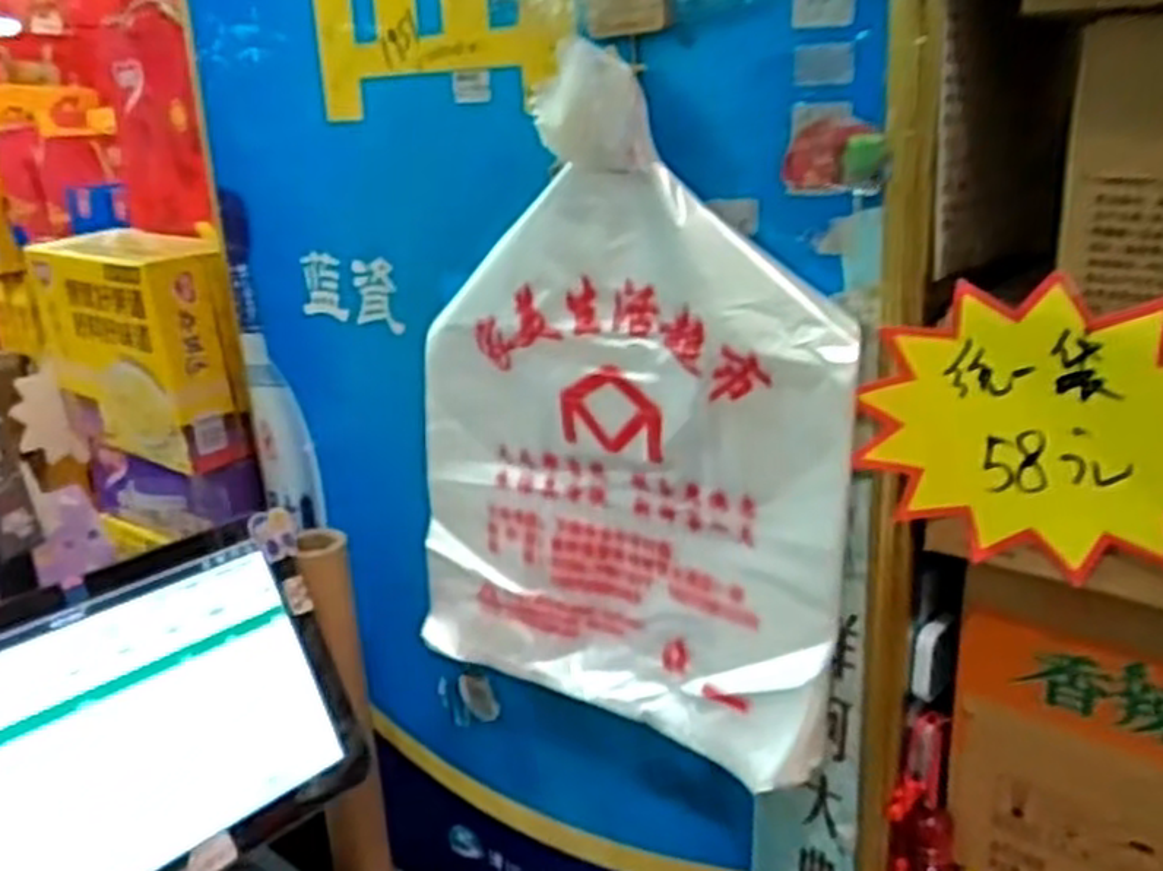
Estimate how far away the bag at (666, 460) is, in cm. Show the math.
Opposite edges: (627, 63), (583, 701)
Actual span ≈ 37.8 cm
Apparent span = √((627 − 583)² + (701 − 63)²) = 640 px
Focal length ≈ 1010 px
Depth = focal length × actual span / apparent span = 1010 × 37.8 / 640 = 59.7 cm
